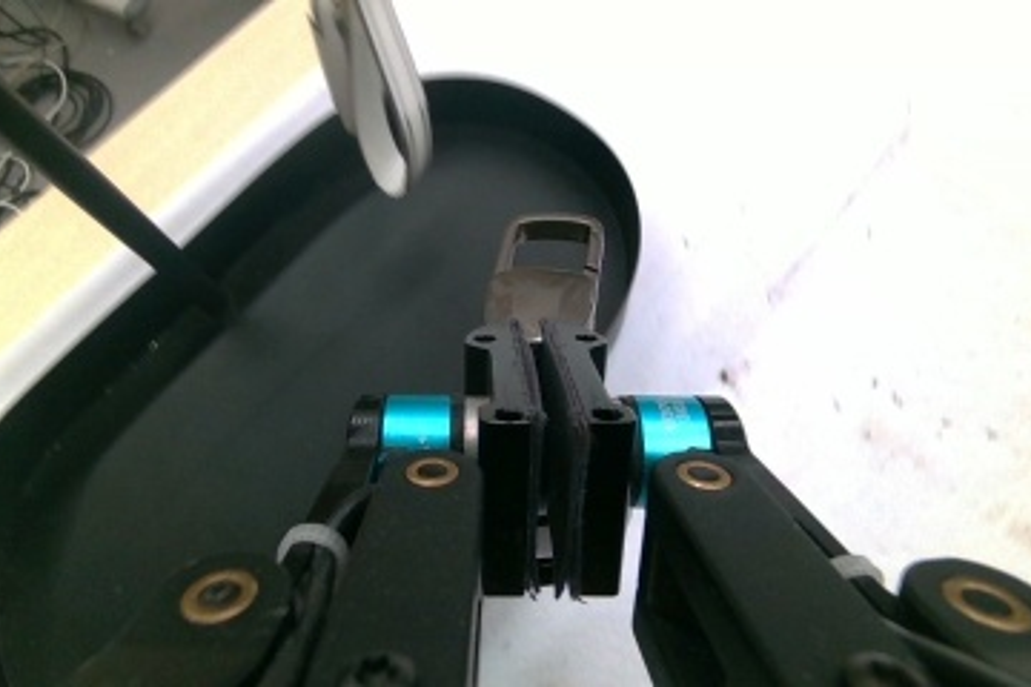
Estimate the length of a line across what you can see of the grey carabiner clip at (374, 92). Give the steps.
Physical span ≈ 2.8 cm
Endpoints: (336, 106), (416, 77)
Span in the image = √((416 − 336)² + (106 − 77)²) = 85 px
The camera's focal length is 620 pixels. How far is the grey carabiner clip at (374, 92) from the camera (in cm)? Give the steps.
Distance = focal length × physical span / span in the image = 620 × 2.8 / 85 = 20.4 cm
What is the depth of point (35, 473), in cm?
24.5
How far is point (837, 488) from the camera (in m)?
0.213
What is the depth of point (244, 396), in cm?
25.1
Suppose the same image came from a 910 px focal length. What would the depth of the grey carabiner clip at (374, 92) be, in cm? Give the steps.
Distance = focal length × physical span / span in the image = 910 × 2.8 / 85 = 30.0 cm
